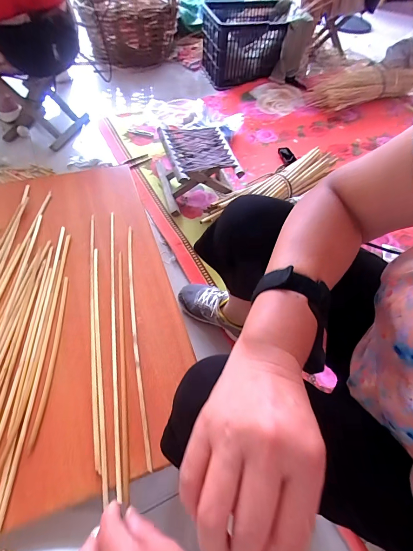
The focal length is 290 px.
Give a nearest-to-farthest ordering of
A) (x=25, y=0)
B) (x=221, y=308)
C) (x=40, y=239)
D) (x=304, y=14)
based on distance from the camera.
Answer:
(x=40, y=239), (x=221, y=308), (x=25, y=0), (x=304, y=14)

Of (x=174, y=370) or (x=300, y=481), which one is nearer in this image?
(x=300, y=481)

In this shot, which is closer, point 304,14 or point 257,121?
point 257,121

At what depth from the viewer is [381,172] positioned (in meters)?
0.290

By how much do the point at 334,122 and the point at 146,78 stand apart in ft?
3.363

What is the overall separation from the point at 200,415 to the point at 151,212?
0.897m

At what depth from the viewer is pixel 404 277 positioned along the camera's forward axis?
0.272 m

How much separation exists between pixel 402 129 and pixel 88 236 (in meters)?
1.571

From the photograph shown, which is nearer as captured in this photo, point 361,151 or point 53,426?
point 53,426

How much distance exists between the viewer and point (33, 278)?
569 millimetres

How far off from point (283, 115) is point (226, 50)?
0.420 metres

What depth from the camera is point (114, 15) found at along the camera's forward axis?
1.374 m

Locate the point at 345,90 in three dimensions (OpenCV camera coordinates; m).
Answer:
(0.685, -0.907, 1.437)

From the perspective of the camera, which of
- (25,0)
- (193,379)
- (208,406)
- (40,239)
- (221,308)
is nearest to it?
(208,406)

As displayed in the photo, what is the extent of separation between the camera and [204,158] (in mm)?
938

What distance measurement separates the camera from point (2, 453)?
1.351ft

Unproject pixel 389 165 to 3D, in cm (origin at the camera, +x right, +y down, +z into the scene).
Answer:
(17.9, -10.7, 28.6)

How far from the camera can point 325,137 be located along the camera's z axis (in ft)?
4.380

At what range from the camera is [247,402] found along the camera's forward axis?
0.186m

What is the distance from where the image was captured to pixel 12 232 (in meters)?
0.629

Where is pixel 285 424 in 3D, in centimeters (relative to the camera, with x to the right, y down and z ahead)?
(4.5, 8.5, 16.7)

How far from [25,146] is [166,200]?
0.657 meters

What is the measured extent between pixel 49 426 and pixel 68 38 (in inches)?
45.00
